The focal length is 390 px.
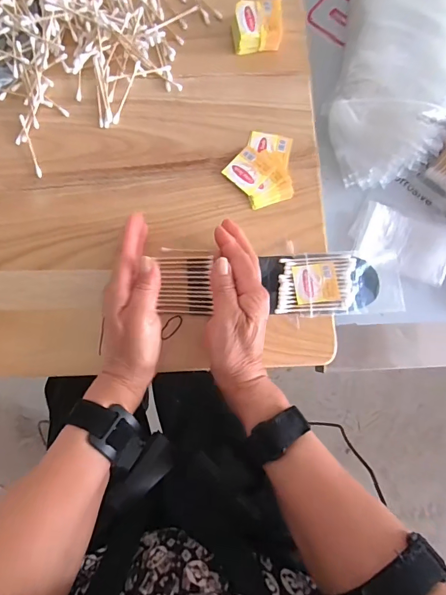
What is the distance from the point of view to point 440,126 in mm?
460

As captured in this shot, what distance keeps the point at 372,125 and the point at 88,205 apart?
330 mm

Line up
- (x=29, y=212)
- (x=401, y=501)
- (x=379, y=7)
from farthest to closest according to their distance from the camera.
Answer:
(x=401, y=501), (x=379, y=7), (x=29, y=212)

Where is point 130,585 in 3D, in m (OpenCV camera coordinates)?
(-0.072, 0.223, 0.296)

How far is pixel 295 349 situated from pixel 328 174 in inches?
8.87

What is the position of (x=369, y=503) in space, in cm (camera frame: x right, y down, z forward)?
(9.8, 14.1, 27.6)

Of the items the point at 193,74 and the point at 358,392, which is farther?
the point at 358,392

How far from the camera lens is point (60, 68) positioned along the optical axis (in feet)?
1.361

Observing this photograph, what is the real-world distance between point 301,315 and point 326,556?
0.207 meters

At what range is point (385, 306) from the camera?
42.0 centimetres

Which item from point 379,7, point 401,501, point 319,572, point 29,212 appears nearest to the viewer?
point 319,572

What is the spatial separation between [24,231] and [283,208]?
273mm

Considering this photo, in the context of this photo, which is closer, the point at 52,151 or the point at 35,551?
the point at 35,551

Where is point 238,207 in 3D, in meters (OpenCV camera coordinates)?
(0.015, -0.094, 0.418)

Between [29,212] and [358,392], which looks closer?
[29,212]

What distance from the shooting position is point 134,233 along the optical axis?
356 millimetres

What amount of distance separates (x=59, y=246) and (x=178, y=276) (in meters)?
0.130

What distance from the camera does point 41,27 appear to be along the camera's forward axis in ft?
1.344

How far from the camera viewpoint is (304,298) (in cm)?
40.5

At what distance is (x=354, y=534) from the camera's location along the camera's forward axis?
0.263 metres

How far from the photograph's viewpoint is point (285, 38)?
0.450 meters

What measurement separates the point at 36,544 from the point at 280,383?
0.718 meters

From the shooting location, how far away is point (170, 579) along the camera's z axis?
0.282 metres
